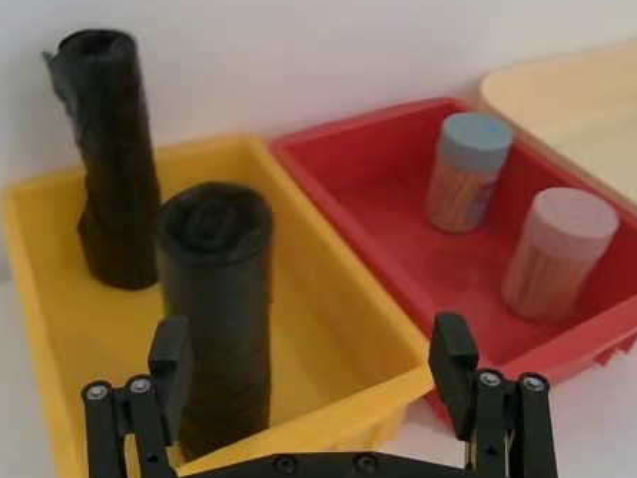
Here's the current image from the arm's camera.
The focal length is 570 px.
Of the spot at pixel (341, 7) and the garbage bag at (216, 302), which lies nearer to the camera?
The garbage bag at (216, 302).
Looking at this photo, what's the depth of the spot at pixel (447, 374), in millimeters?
Approx. 158 millimeters.
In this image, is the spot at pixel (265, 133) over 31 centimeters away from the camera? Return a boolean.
True
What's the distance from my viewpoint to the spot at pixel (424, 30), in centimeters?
Approx. 45.4 centimeters.
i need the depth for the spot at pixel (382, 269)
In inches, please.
Approx. 13.0 inches.
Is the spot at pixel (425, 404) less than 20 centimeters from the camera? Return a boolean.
False
